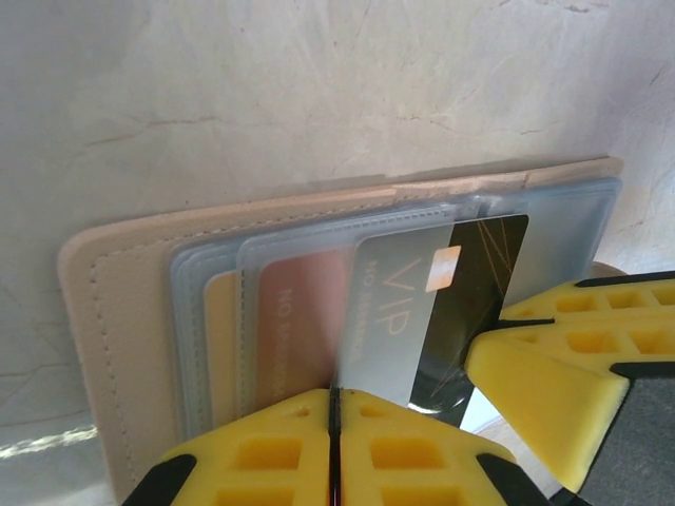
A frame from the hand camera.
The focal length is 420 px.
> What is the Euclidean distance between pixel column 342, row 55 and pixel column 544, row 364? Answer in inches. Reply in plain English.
Around 3.3 inches, point to point.
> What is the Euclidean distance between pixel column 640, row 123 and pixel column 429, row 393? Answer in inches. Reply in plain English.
Around 4.5 inches, point to point.
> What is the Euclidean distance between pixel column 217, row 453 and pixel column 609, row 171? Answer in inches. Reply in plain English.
Around 5.8 inches, point to point.
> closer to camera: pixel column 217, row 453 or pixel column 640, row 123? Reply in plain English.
Pretty sure it's pixel column 217, row 453.
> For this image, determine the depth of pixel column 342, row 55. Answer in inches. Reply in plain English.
Roughly 2.6 inches.
